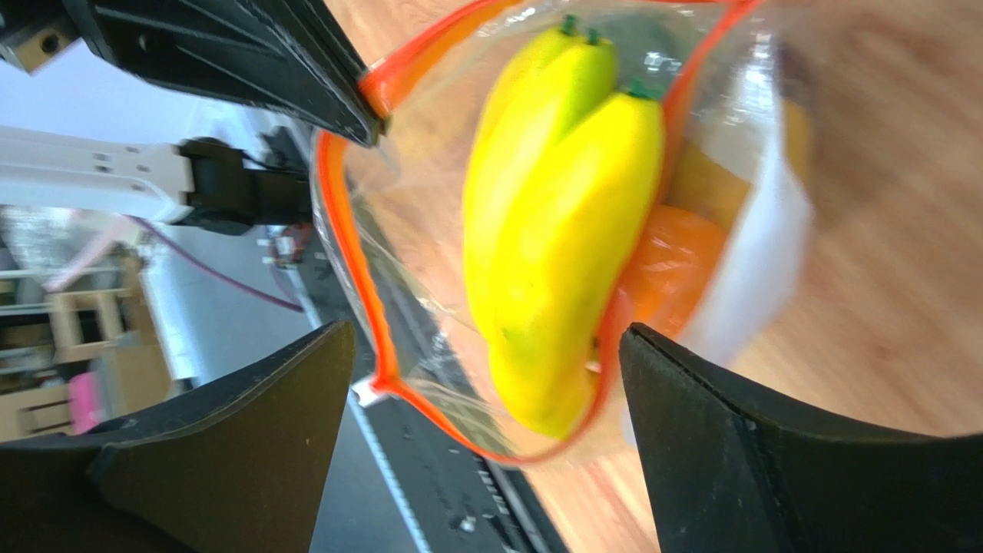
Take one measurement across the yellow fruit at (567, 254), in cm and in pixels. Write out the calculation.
True size ≈ 3.7 cm
Opposite edges: (500, 234), (620, 271)
Apparent size = √((620 - 500)² + (271 - 234)²) = 126 px
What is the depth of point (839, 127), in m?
0.26
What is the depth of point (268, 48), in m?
0.14
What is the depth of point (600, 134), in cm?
12.8
